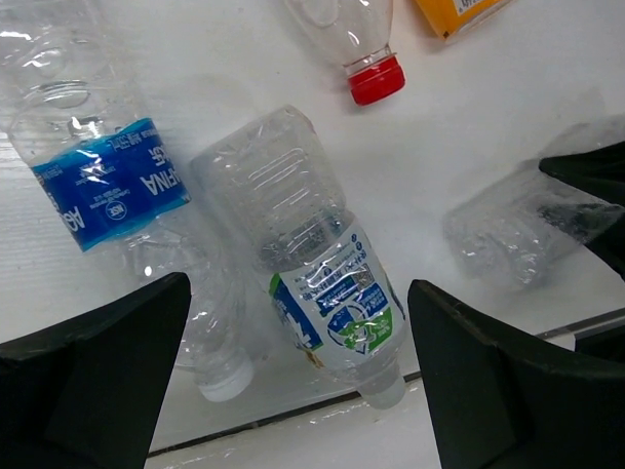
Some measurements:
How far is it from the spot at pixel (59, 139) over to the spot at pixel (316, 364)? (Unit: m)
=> 0.184 m
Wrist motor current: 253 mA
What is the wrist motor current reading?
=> The wrist motor current is 253 mA.
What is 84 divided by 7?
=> 84 divided by 7 is 12.
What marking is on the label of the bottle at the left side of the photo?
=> The label is blue with white lettering on it.
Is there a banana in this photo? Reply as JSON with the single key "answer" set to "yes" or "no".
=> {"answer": "no"}
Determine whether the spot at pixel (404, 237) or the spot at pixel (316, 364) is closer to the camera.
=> the spot at pixel (316, 364)
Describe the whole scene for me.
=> Several clear plastic bottles are lying on a pale surface, some with labels and one with a red cap. Part of an orange package shows at the top, and dark gripper fingers reach in from the bottom. At the right, another dark object is next to some clear plastic.
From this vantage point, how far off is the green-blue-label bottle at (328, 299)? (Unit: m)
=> 0.208 m
